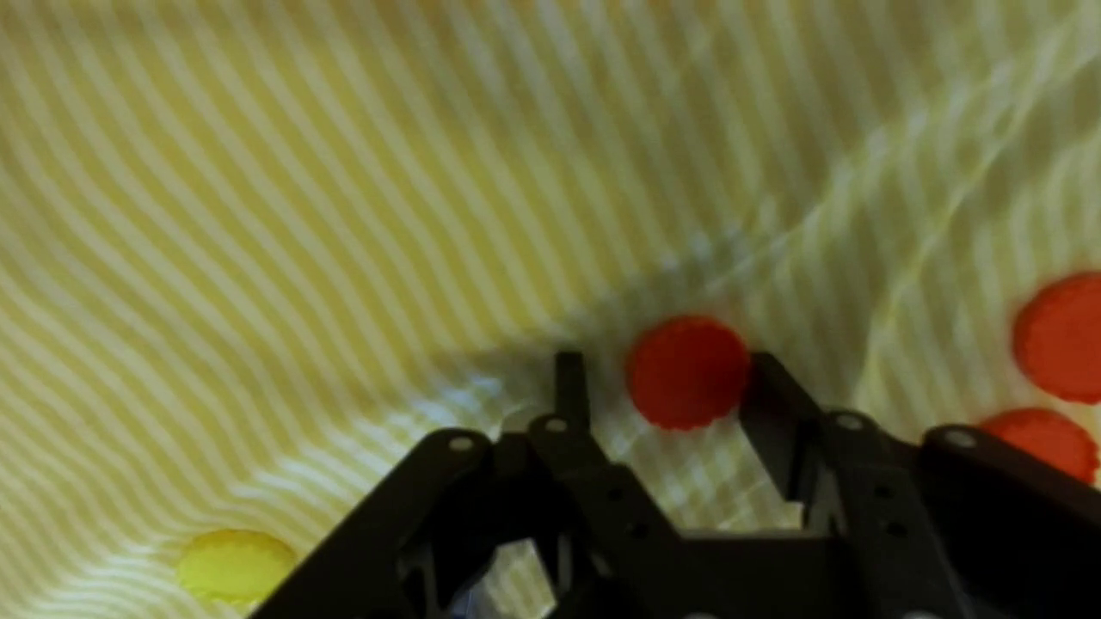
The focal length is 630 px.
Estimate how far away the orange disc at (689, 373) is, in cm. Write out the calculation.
Real size ≈ 3.0 cm
Endpoints: (628, 373), (747, 373)
Size in pixels = 747 − 628 = 119 px
Distance = focal length × real size ÷ size in pixels = 630 × 3.0 ÷ 119 = 15.9 cm
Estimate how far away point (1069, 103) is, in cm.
12.8
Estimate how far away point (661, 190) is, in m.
0.137
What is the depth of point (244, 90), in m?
0.132
